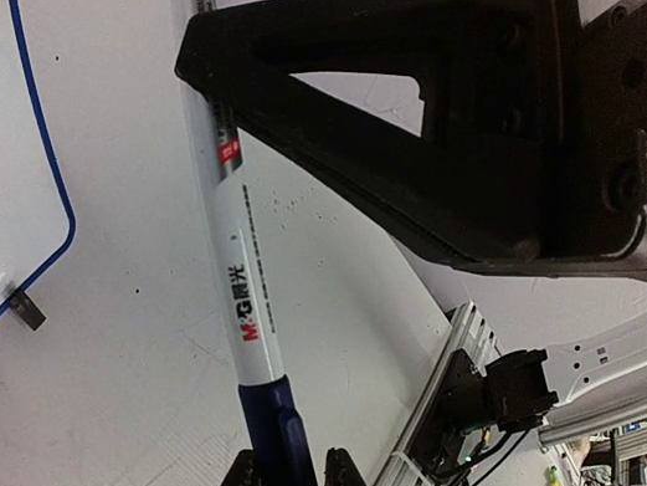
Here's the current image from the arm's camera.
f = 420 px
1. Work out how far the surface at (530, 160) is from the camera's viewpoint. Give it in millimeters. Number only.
64
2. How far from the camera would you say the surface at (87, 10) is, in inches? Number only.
16.8
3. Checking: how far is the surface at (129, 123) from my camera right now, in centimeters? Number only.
39.7
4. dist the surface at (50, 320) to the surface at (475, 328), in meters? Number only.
0.574
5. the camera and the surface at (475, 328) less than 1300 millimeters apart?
yes
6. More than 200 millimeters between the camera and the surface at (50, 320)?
yes
